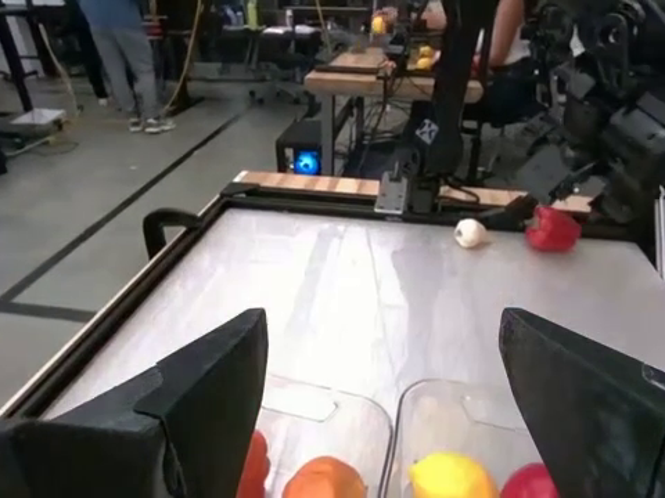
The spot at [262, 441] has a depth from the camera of 13.7 inches.
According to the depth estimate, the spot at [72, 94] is 186.0 inches from the camera.
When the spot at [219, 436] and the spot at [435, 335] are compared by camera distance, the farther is the spot at [435, 335].
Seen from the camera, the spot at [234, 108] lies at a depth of 184.6 inches.
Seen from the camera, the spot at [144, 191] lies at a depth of 116.2 inches.
